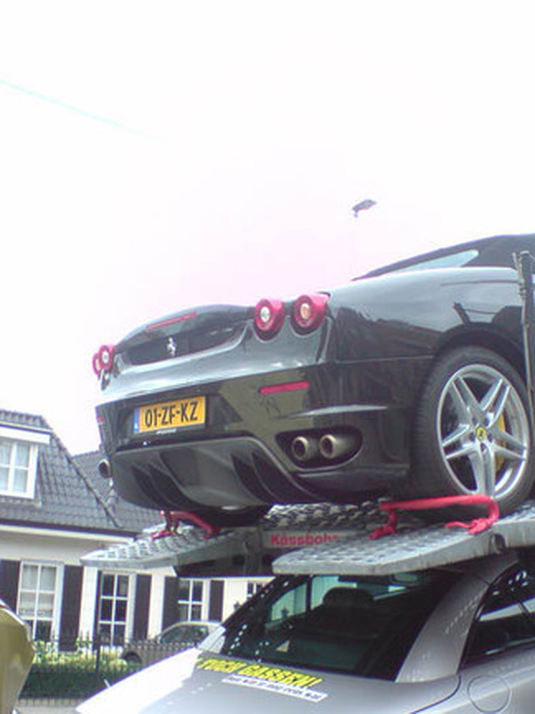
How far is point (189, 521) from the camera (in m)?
4.766
